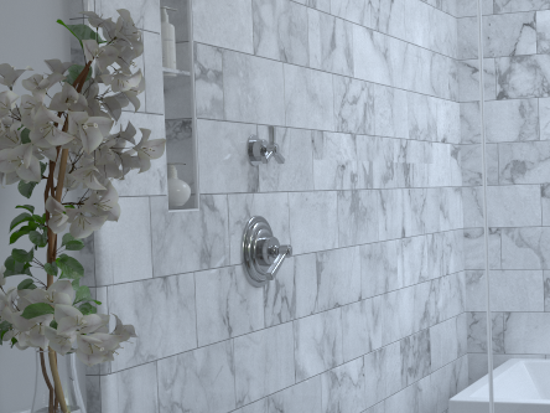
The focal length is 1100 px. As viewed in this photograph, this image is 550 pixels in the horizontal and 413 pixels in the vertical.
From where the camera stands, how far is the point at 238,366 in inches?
189

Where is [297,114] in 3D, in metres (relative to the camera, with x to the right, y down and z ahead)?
(0.12, -0.46, 5.50)

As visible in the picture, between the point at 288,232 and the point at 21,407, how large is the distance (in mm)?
3344

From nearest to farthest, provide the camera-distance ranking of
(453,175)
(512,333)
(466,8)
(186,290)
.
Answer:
(186,290)
(512,333)
(453,175)
(466,8)

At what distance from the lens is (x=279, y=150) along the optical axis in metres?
5.36

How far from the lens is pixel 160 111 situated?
5294 millimetres

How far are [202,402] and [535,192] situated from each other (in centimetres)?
235

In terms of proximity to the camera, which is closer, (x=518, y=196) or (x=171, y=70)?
(x=171, y=70)

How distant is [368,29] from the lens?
5964 mm

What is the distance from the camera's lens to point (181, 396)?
15.4ft

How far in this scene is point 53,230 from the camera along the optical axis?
165 cm

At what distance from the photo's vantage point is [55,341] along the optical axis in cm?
156

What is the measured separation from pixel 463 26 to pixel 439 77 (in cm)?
47

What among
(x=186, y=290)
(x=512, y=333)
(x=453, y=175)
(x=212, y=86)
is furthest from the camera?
(x=453, y=175)

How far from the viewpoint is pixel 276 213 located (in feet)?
17.1

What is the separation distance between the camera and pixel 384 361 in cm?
525

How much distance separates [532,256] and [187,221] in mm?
1964

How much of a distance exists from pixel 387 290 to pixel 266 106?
3.56 ft

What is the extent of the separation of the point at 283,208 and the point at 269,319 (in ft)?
1.88

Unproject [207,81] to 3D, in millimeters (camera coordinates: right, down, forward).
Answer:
(-323, -606, 5401)

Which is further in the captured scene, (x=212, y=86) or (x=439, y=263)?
(x=439, y=263)

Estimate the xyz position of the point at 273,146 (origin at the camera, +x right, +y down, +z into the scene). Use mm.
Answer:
(-6, -281, 5242)

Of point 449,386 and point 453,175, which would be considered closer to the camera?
point 449,386
